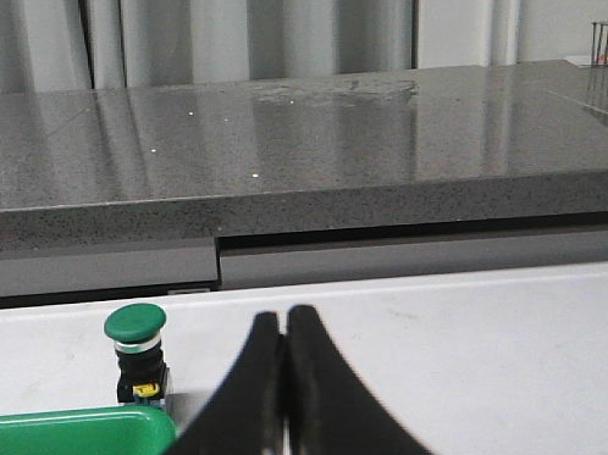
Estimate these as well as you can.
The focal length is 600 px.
Looking at the spot at pixel <40, 237> and the green tray at pixel <28, 437>, the one further back is the spot at pixel <40, 237>.
distance from the green tray at pixel <28, 437> to the spot at pixel <6, 51> is roughly 90.2 centimetres
Relative to the camera, the spot at pixel <482, 425> sits at a depth of 40.0 centimetres.
The distance from the camera to the spot at pixel <133, 85> comes out to 107.7 centimetres.
Checking the spot at pixel <193, 264> against the spot at pixel <6, 51>, the one with less depth is the spot at pixel <193, 264>.
Relative to the camera, the spot at pixel <414, 453> sits at a depth of 7.0 centimetres.
Along the camera's viewing axis, the spot at pixel <430, 393> is 42.8 centimetres out.
